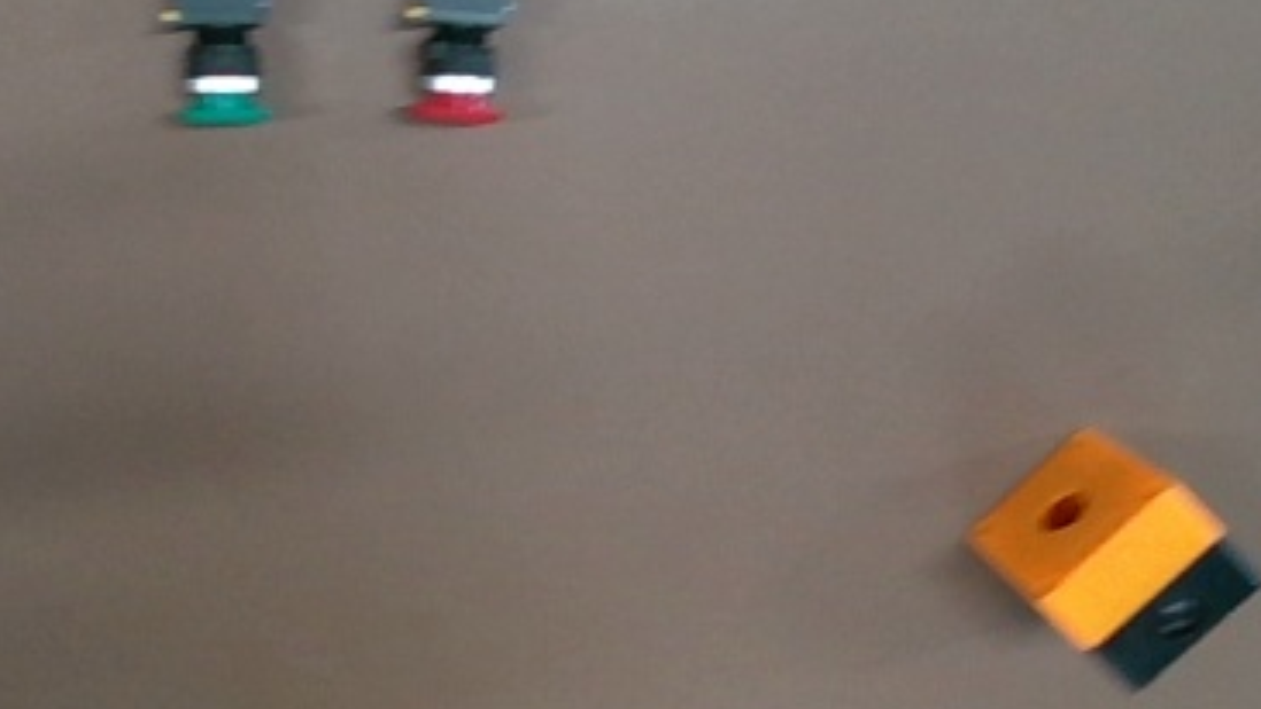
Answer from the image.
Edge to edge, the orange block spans 96 millimetres.
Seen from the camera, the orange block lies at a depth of 543 millimetres.
